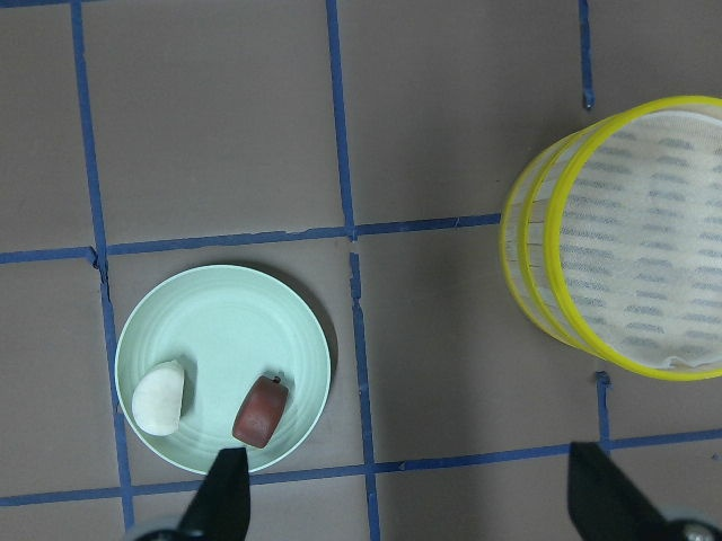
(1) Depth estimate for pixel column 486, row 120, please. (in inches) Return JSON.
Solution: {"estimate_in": 20.3}
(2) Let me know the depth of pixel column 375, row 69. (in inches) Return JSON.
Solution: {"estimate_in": 20.0}
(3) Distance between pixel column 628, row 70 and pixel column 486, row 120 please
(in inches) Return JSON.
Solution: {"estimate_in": 5.9}
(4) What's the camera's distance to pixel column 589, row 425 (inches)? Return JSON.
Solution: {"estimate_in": 21.0}
